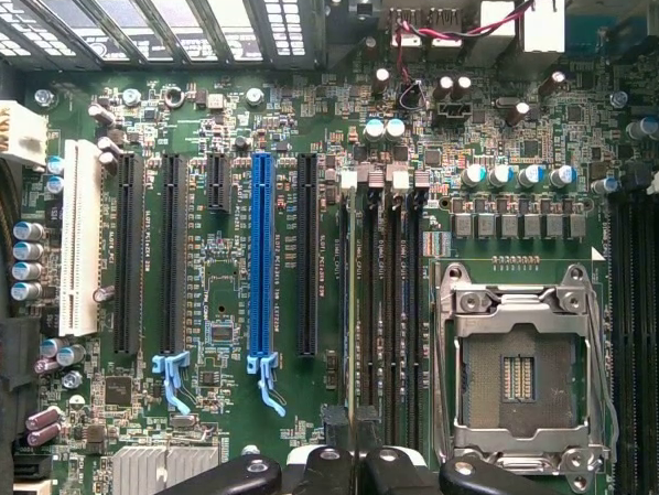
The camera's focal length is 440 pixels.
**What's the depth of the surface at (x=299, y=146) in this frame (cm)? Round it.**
20 cm

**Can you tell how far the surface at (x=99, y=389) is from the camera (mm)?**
198 mm

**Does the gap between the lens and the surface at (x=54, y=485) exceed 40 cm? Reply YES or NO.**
NO

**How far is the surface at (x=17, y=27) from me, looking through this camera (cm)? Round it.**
17 cm

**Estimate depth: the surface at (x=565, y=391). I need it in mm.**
194 mm

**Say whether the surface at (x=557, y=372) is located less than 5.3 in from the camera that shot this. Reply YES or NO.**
NO

